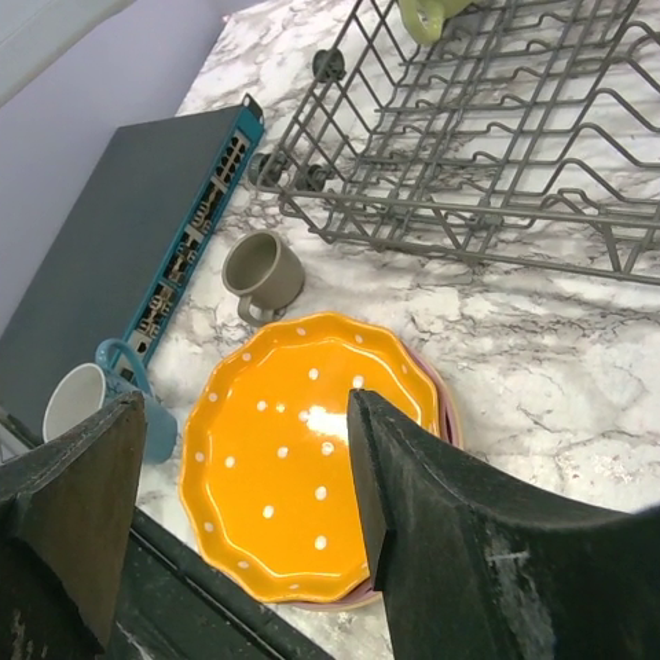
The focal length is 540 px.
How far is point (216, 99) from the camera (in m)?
0.775
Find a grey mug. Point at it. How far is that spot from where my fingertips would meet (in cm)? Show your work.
Where the fingertips would meet: at (248, 404), depth ≈ 14.9 cm
Grey mug: at (252, 260), depth ≈ 52.1 cm
Forward = object depth - fingertip depth = 52.1 - 14.9 = 37.2 cm
Right of the fingertips ≈ -1.1 cm
Down from the fingertips ≈ -9.0 cm
Straight-line distance = sqrt(forward^2 + right^2 + down^2) = sqrt(37.2^2 + (-1.1)^2 + (-9.0)^2) = 38.3 cm
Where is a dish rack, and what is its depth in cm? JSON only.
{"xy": [532, 140], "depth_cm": 42.0}
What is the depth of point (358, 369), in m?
0.379
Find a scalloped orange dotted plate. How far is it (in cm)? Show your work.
Pixel: (267, 481)
Edges: (235, 581), (365, 325)
Span in pixels = sqrt((365 - 235)^2 + (581 - 325)^2) = 287 px
True span ≈ 19.0 cm
Depth = focal length * true span / span in pixels = 540 * 19.0 / 287 = 35.7 cm
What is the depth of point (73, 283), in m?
0.701
